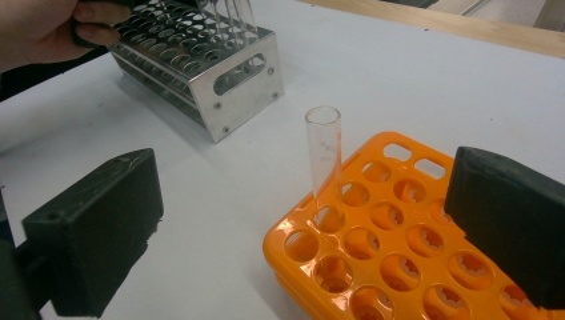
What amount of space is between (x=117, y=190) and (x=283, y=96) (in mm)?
280

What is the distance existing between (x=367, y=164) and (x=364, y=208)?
0.035 meters

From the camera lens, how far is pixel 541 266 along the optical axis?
6.1cm

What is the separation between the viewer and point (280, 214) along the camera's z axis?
0.748ft

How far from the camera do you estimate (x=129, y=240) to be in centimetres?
7.0

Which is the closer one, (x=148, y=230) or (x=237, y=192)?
(x=148, y=230)

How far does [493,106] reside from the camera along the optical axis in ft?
0.883

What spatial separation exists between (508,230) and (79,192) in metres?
0.096

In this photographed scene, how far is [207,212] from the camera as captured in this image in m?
0.240

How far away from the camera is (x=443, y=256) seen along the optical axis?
0.140 metres

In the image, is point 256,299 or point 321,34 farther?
point 321,34

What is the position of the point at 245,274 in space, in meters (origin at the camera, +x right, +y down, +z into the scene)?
(-0.025, 0.079, 0.200)

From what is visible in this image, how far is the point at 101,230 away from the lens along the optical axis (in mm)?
61

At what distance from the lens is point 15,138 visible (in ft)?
1.174

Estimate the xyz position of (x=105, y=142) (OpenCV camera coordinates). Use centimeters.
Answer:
(-19.9, -2.0, 32.5)

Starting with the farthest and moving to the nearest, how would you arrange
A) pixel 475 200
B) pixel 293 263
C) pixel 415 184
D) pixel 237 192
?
pixel 237 192 → pixel 415 184 → pixel 293 263 → pixel 475 200

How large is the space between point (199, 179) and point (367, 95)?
7.59 inches
